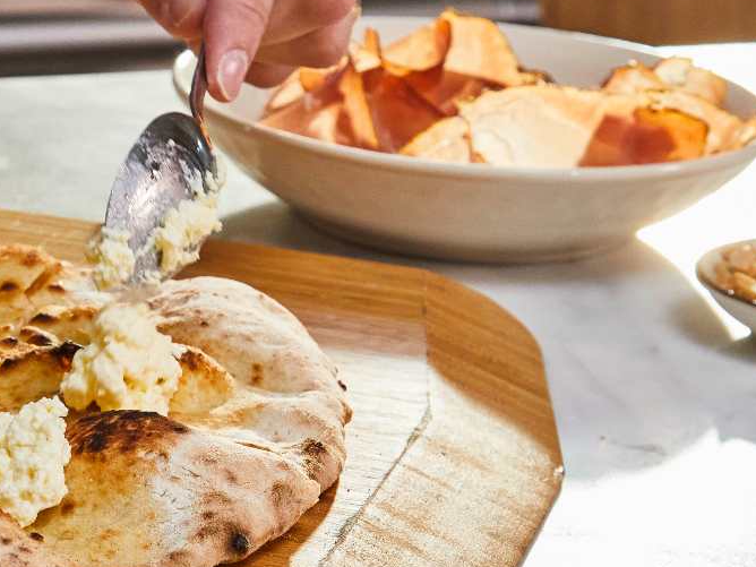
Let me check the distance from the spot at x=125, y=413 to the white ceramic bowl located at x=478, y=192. 18.5 centimeters.
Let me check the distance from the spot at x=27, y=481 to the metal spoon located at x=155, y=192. 16.8 centimeters.
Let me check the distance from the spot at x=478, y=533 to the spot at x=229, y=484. 7.0 centimeters.
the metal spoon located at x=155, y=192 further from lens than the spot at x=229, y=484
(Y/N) Y.
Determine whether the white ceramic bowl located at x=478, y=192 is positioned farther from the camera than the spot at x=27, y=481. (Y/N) Y.
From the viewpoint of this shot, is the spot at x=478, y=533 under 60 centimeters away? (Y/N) N.
